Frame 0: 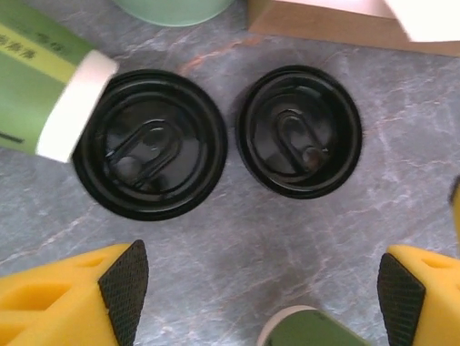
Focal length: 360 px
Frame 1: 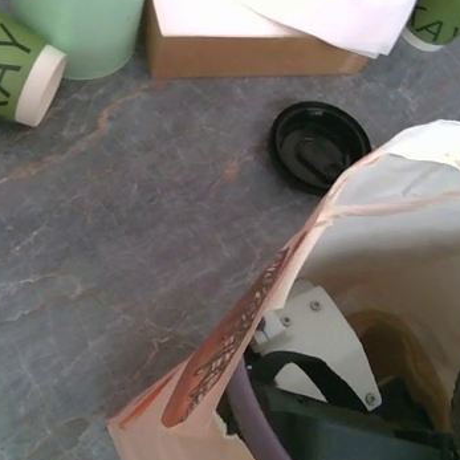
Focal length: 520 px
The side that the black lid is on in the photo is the right.
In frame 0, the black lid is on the left.
